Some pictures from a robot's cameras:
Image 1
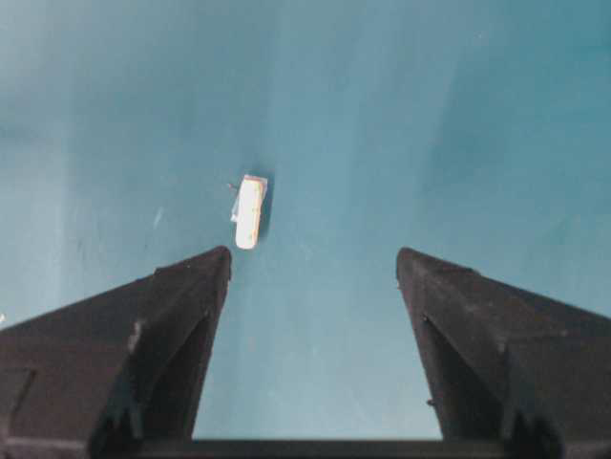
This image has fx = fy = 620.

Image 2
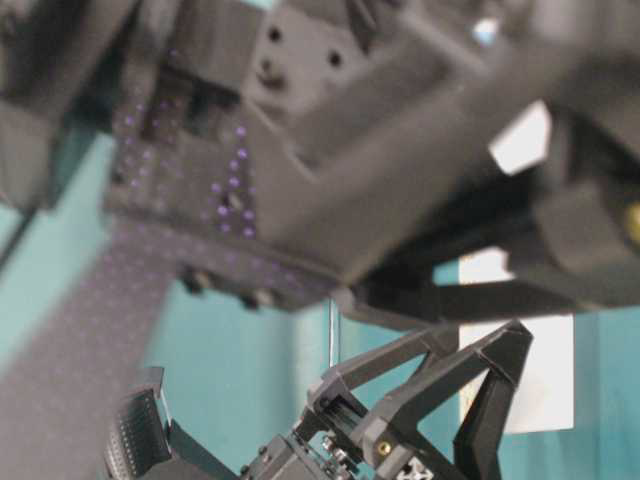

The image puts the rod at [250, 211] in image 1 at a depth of 0.212 m.
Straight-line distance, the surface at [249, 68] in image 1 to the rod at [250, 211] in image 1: 0.048 m.
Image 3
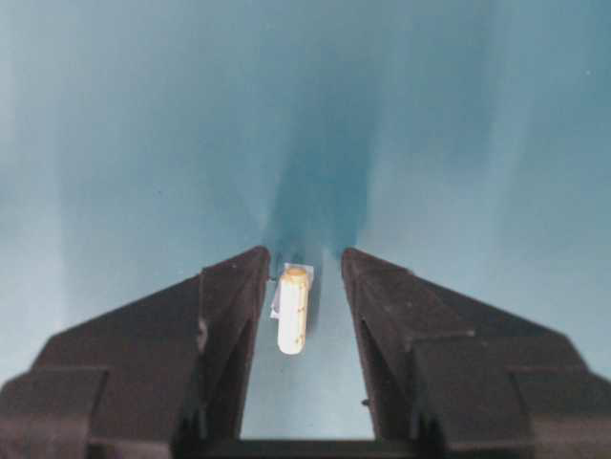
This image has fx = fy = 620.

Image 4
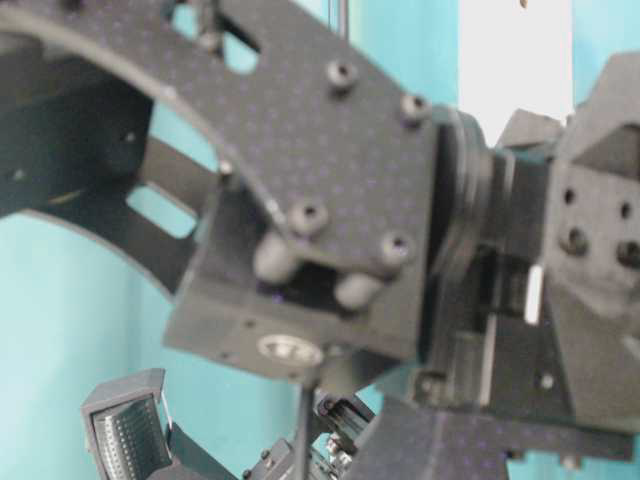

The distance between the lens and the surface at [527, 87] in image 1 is 0.216 m.
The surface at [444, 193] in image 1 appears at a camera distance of 0.222 m.
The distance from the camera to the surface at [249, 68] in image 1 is 0.209 m.
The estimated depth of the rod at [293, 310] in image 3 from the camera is 0.171 m.
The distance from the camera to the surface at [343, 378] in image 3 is 0.181 m.
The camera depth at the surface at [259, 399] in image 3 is 0.181 m.
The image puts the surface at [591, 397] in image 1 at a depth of 0.074 m.
